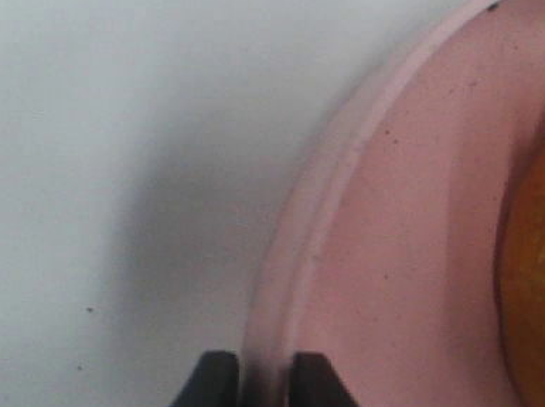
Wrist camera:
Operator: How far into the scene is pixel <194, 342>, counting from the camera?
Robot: 14.5 cm
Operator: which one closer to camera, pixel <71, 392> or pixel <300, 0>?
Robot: pixel <71, 392>
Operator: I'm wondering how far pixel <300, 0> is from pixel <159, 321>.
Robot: 7.5 cm
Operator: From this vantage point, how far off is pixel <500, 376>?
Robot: 16.4 cm
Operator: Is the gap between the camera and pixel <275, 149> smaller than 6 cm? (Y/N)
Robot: N
